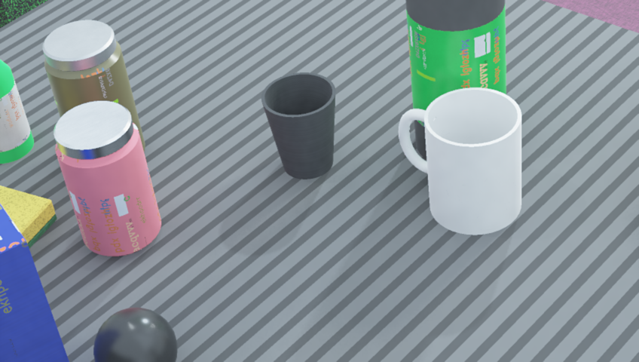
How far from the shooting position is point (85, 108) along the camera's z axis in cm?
107.4

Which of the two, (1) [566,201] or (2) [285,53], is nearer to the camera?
(1) [566,201]

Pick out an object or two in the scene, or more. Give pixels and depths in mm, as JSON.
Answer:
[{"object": "mug", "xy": [470, 172], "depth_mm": 1041}, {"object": "jar", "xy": [107, 178], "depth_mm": 1051}]

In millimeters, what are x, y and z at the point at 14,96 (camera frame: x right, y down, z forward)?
(-302, -84, 1213)

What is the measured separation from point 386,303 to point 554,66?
0.372 metres

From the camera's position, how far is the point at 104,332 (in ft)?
3.149

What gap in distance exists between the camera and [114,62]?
114.0 centimetres

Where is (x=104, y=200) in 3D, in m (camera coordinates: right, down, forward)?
(-0.187, 0.017, 1.065)

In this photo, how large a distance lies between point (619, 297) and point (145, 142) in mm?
503

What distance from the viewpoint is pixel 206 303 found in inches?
41.63

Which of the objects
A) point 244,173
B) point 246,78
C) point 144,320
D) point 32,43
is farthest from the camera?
point 32,43

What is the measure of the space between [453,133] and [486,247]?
0.111m

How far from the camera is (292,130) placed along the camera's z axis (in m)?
1.124

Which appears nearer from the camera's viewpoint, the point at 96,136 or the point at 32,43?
the point at 96,136

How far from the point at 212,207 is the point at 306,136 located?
114 millimetres

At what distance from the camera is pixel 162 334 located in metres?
0.961

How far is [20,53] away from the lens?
4.580 feet

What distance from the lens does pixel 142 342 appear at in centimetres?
94.9
